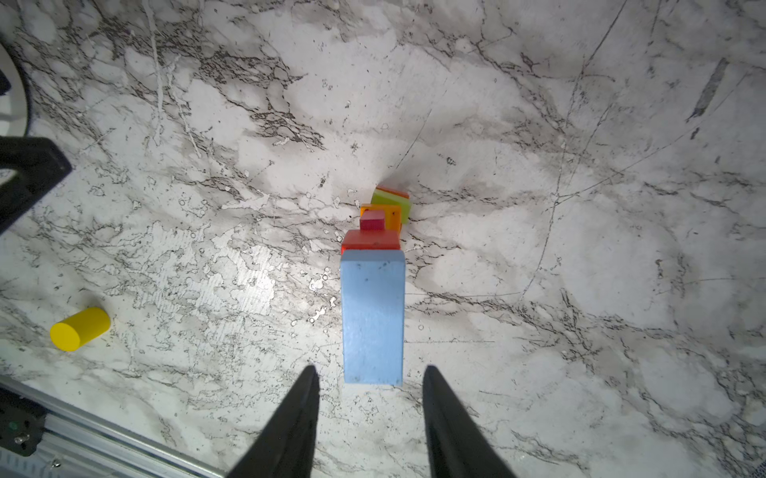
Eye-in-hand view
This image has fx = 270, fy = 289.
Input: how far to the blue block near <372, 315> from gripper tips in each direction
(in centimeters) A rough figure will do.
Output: 0cm right, 0cm up and 3cm forward
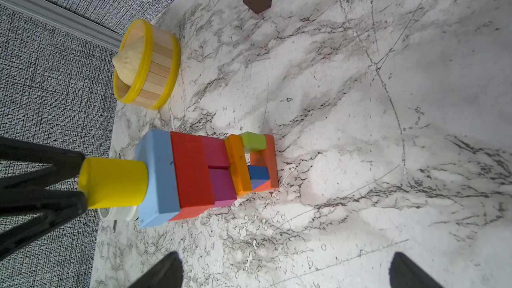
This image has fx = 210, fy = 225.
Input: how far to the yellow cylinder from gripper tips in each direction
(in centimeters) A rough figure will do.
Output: 10cm left, 1cm up and 5cm forward
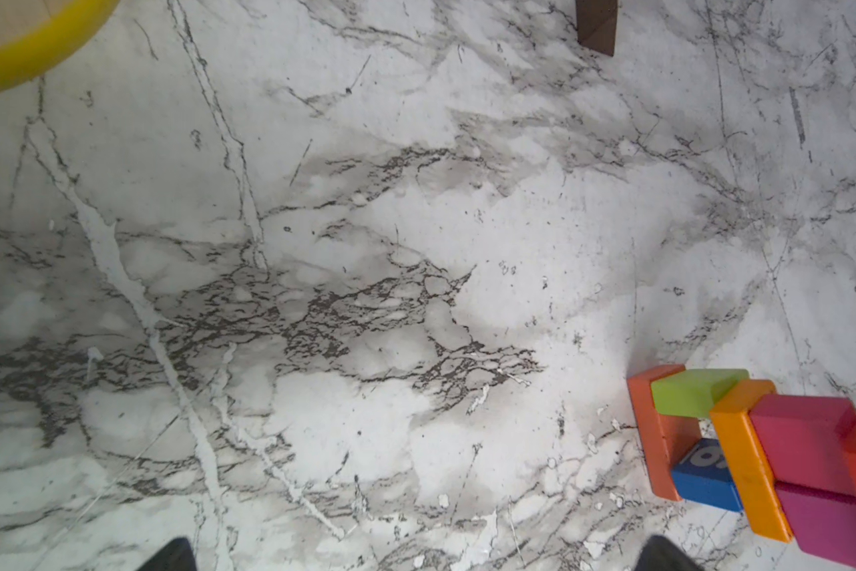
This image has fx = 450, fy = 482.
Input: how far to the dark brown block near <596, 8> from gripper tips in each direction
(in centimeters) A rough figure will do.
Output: 10cm right, 12cm up and 22cm forward
